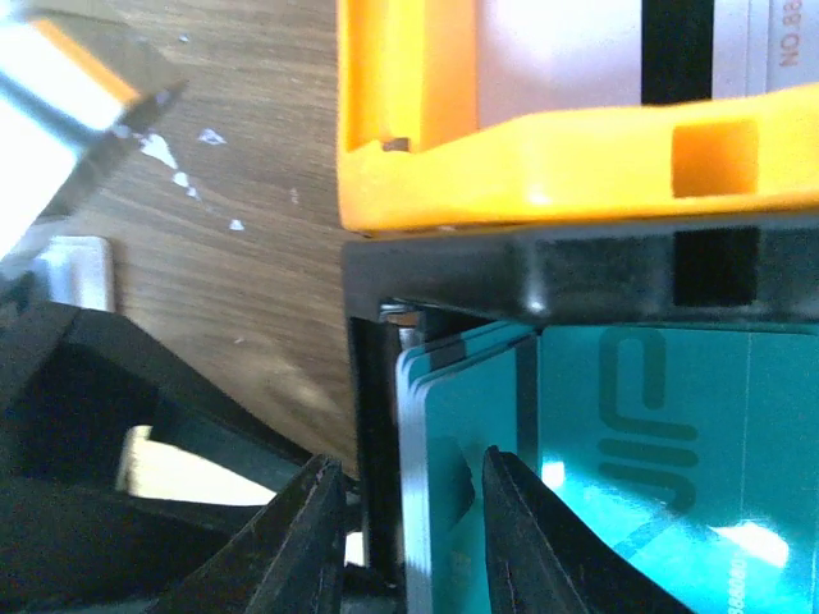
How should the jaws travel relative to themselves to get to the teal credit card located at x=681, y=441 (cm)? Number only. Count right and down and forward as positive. [+5.6, -0.1, +1.0]
